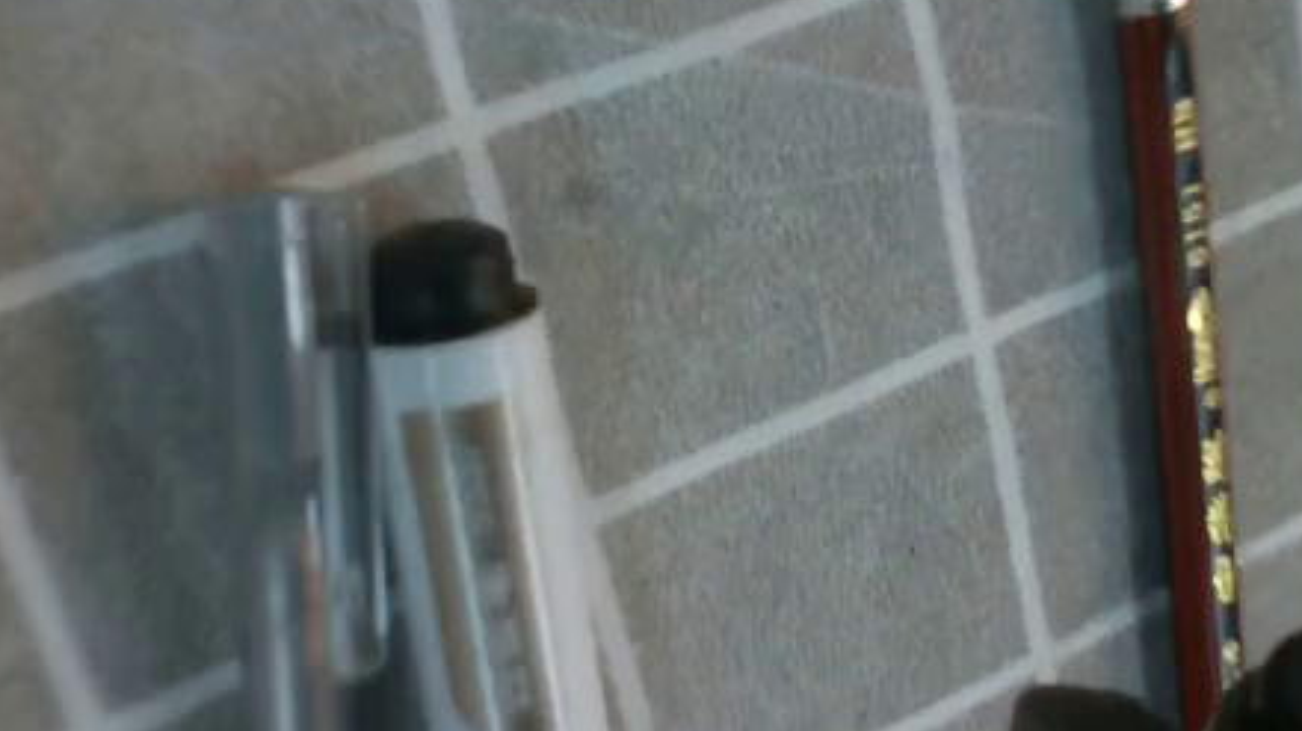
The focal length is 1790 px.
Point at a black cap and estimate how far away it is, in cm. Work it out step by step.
Location: (448, 282)
Endpoints: (374, 282), (519, 282)
Apparent span = 519 − 374 = 145 px
Physical span ≈ 1.3 cm
Distance = focal length × physical span ÷ apparent span = 1790 × 1.3 ÷ 145 = 16.0 cm
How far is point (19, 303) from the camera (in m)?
0.159
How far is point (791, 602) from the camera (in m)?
0.199
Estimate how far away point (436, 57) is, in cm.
17.1
